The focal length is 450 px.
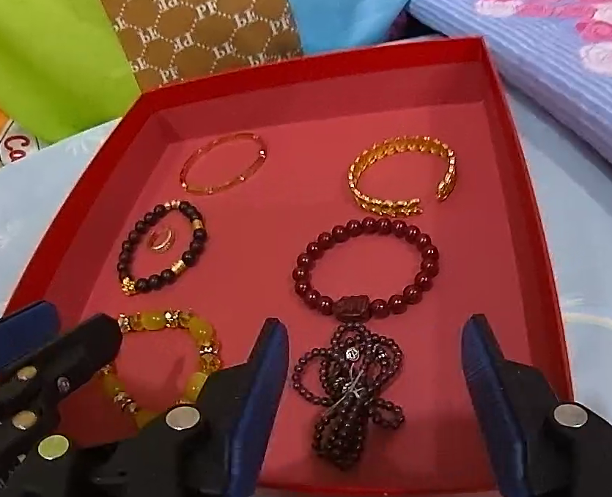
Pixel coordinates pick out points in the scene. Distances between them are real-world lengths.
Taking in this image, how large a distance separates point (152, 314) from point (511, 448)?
0.616 feet

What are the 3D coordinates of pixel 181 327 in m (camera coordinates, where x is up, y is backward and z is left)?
(-0.039, -0.216, 0.062)

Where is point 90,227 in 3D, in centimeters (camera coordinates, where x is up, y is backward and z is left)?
(1.1, -25.5, 13.2)

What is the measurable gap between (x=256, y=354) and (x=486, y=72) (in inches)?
8.20

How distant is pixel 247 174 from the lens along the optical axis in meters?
0.278

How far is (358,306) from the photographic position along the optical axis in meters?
0.189

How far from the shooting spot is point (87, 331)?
0.146 m

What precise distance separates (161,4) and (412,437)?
33.3cm

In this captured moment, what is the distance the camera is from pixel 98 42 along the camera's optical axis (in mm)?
320

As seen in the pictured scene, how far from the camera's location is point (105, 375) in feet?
0.670

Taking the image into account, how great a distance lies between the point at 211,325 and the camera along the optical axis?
213 mm

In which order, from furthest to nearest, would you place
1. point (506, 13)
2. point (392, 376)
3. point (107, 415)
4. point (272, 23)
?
point (272, 23)
point (506, 13)
point (107, 415)
point (392, 376)

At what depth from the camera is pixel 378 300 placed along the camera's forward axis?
0.188 metres

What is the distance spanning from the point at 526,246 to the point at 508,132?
0.174 ft

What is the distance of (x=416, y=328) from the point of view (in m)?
0.180

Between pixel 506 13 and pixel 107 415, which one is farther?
pixel 506 13

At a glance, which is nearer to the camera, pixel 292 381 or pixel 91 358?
pixel 91 358

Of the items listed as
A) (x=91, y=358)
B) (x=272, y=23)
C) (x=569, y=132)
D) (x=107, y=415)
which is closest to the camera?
(x=91, y=358)

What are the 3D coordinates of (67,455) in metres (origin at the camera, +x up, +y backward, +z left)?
(-0.039, -0.072, 0.047)

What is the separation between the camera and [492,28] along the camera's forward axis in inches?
10.03

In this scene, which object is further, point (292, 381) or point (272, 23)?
point (272, 23)

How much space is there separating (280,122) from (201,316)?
0.150 m

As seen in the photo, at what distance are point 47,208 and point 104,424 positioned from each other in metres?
0.223
